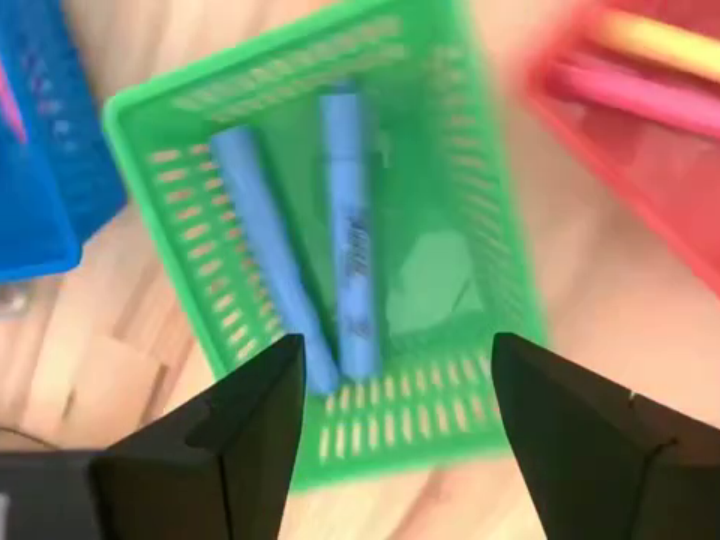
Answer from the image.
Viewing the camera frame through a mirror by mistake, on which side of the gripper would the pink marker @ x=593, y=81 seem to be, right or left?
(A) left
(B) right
A
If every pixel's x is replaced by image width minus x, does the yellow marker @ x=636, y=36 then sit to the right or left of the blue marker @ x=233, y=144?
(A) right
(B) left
B
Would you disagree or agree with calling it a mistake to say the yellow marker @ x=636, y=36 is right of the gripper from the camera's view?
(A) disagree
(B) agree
A
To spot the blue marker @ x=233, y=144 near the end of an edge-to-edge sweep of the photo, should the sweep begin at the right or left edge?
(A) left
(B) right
B
